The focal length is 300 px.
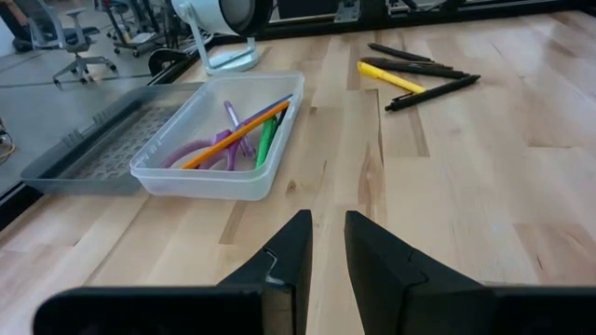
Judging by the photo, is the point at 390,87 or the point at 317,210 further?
the point at 390,87

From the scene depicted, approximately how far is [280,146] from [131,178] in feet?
0.51

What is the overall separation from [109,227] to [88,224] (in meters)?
0.03

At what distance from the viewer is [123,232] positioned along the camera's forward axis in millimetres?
266

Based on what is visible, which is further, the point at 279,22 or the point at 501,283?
the point at 279,22

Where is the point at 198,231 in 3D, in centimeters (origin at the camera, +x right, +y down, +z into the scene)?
(-8.6, 5.2, 25.5)

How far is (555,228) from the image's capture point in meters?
0.21

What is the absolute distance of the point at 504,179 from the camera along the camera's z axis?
252mm

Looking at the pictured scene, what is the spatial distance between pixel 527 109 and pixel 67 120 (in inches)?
118.89

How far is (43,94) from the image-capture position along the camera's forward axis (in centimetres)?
298.1

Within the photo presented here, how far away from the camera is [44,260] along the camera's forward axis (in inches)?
9.97

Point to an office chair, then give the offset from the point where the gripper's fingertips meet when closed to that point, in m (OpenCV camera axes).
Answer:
(71, 37), offset (-2.272, -1.326, 2.836)

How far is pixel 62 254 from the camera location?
255 mm

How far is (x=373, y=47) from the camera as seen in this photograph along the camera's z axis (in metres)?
0.52

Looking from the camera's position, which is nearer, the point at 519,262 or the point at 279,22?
the point at 519,262

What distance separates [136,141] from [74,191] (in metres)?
0.09

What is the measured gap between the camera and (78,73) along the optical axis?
319.0 cm

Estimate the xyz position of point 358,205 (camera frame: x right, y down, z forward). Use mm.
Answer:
(49, 29, 252)
